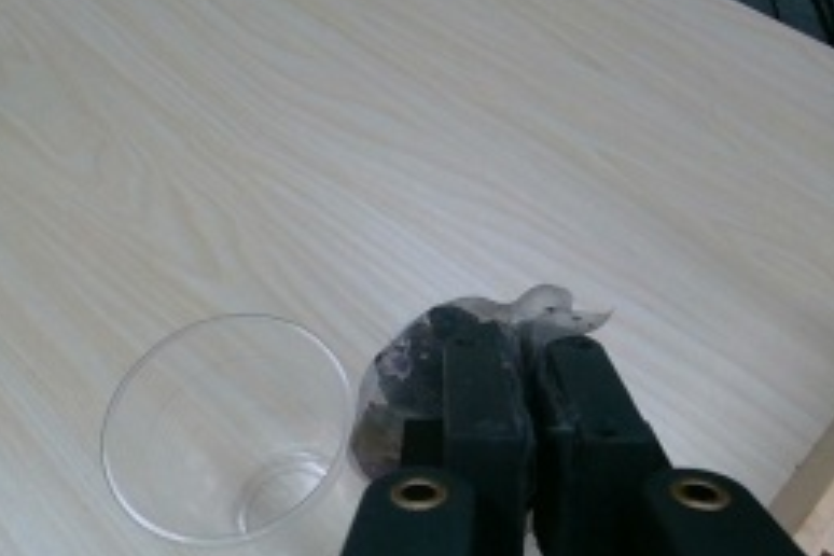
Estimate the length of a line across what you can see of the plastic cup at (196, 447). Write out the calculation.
Actual span ≈ 7.3 cm
Opposite edges: (117, 501), (335, 356)
Apparent span = √((335 - 117)² + (501 - 356)²) = 262 px
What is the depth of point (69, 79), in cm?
40.8
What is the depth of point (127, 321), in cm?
32.3
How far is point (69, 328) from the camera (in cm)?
32.1
